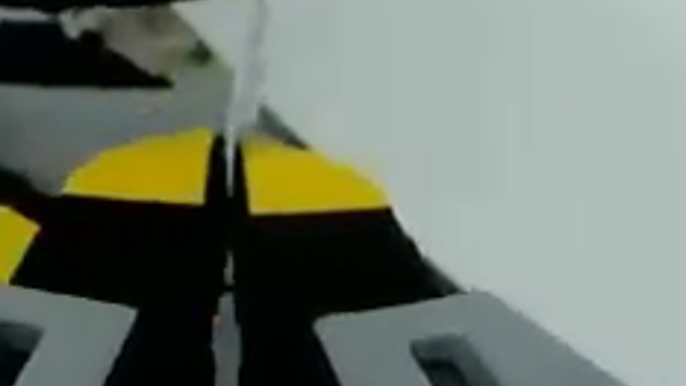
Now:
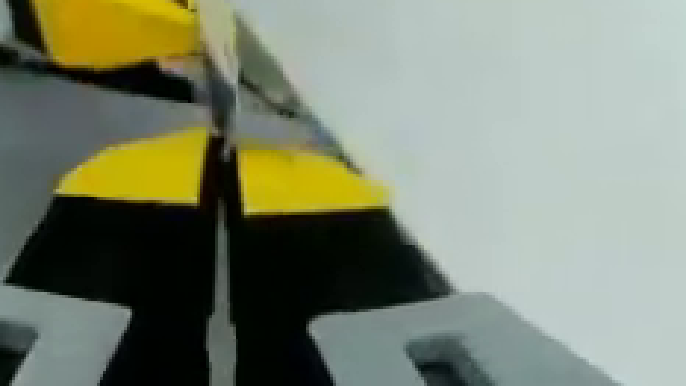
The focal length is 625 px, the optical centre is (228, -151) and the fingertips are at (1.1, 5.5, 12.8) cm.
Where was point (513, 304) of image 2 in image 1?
[514, 302]
